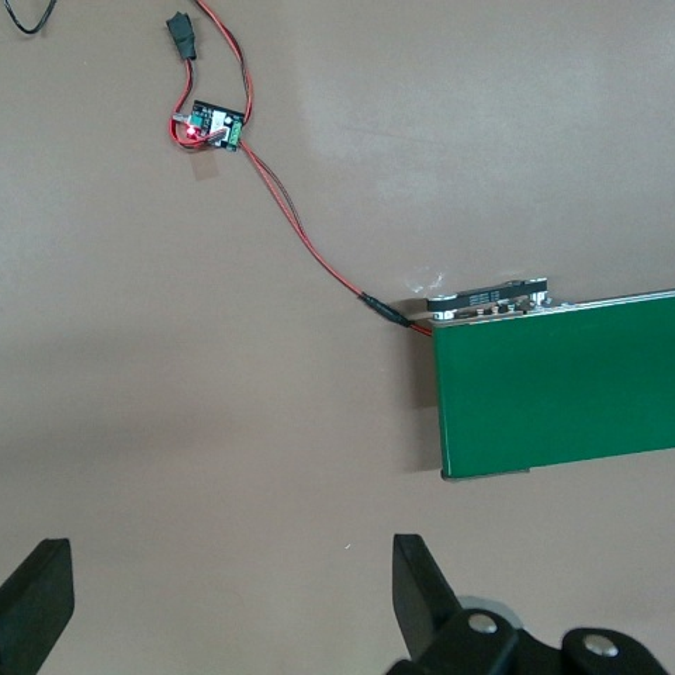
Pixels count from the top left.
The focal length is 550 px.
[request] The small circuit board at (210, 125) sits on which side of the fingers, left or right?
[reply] Aligning the TCP with the small circuit board at (210, 125) requires a shift to the left.
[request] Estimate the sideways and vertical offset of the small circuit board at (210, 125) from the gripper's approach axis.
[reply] In the tool frame, pointing the fingers straight at the small circuit board at (210, 125) calls for a shift of 4.7 centimetres left and 23.5 centimetres up.
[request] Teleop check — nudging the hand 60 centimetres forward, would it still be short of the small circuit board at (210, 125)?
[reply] No.
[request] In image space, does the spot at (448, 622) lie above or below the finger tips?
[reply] In the image, the spot at (448, 622) is below the finger tips.
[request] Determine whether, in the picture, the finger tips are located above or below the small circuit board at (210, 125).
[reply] The finger tips appear below the small circuit board at (210, 125) in the picture.
